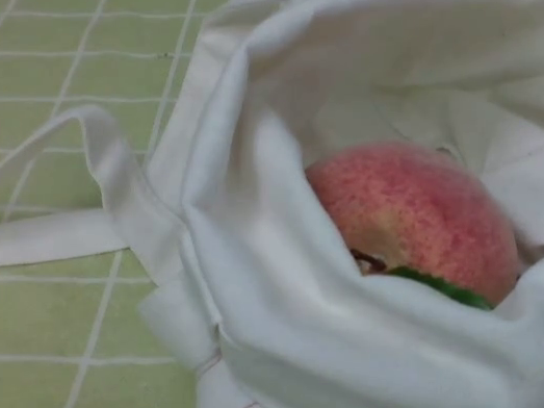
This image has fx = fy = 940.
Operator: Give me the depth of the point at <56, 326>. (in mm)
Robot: 333 mm.
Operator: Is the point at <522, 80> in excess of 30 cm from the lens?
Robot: Yes
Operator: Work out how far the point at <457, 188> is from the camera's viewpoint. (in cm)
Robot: Roughly 25.5 cm from the viewpoint.
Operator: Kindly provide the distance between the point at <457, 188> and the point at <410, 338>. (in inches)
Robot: approx 2.6 in
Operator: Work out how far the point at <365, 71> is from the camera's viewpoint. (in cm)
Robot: Roughly 32.0 cm.
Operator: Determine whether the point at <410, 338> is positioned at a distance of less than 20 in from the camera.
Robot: Yes
